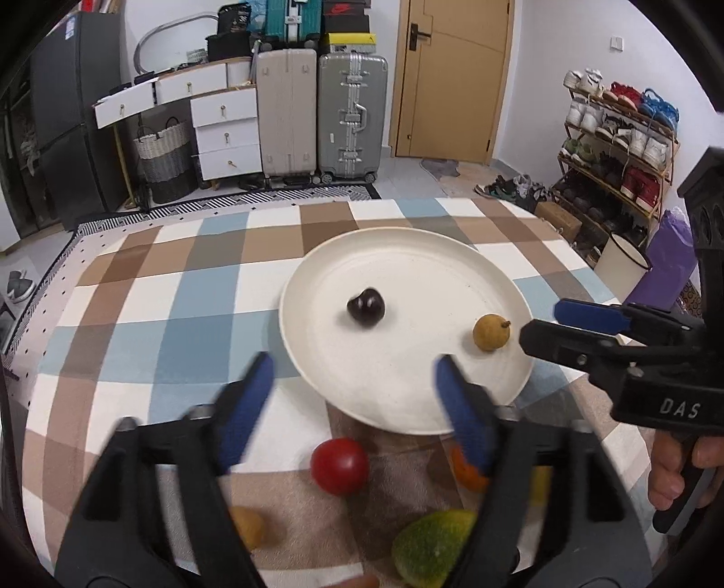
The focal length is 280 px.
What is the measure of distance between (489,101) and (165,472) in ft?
8.222

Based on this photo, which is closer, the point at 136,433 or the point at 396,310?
the point at 136,433

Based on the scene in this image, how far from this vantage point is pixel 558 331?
10.8 cm

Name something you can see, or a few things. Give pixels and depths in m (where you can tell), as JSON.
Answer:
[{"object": "white plate", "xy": [407, 398], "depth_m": 0.167}, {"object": "orange", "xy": [469, 470]}, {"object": "checked tablecloth", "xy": [181, 289], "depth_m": 0.229}, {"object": "small brownish fruit", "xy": [246, 527]}, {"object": "red tomato", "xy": [340, 467], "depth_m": 0.113}, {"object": "mango", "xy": [432, 545]}]

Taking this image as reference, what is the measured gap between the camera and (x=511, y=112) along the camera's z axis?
1.684m

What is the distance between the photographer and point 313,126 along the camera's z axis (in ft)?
4.107

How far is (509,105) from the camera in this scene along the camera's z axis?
166.9 centimetres

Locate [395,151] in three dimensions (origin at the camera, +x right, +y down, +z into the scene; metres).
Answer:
(0.307, -0.984, 1.902)

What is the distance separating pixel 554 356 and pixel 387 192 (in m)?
1.433

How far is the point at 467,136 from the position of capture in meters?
1.884

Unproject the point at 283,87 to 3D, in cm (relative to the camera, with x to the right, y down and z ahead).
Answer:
(-33.8, -94.1, 106.8)

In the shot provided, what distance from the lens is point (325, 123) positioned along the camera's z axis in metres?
1.236

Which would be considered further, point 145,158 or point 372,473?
point 145,158

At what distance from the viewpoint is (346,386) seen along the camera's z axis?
169 mm

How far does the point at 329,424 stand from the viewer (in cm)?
15.5

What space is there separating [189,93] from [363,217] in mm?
1332

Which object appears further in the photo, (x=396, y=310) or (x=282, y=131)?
(x=282, y=131)

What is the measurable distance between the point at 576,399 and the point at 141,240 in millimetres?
504
